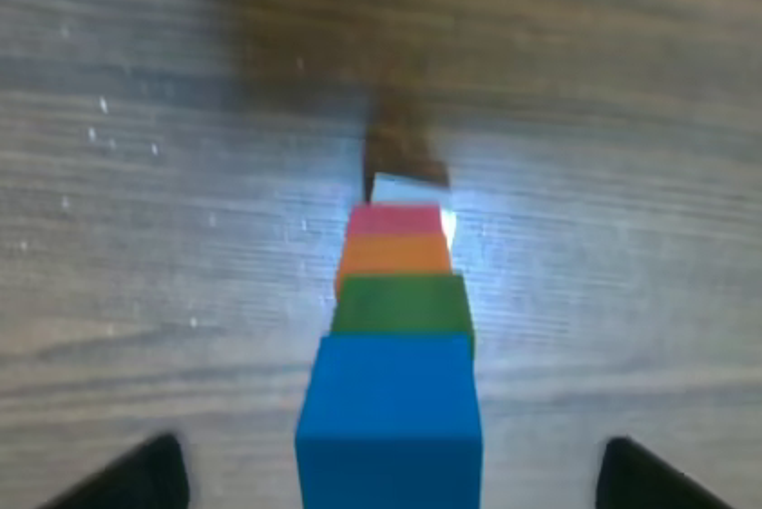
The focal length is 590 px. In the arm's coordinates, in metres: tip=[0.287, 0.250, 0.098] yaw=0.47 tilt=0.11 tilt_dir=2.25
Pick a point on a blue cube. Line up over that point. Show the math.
Blue cube: at (393, 432)
Where the gripper would land: (393, 465)
Offset right in the image ≈ 0.000 m
Offset up in the image ≈ 0.016 m
Image right, in the arm's axes = (cos(yaw), sin(yaw)) = (cos(0.47), sin(0.47)) = (0.892, 0.453)
Image up, in the arm's axes = (-sin(yaw), cos(yaw)) = (-0.453, 0.892)
Move = offset right × image right + offset up × image up = 0.000 × (0.892, 0.453) + 0.016 × (-0.453, 0.892) = (-0.007, 0.014) m
Target = tip + move = (0.287, 0.250) + (-0.007, 0.014) = (0.280, 0.264) m
Length of the move = √((-0.007)² + 0.014²) = 0.016 m
Already lined up (within 0.02 m)? 0.016 < 0.02, so yes
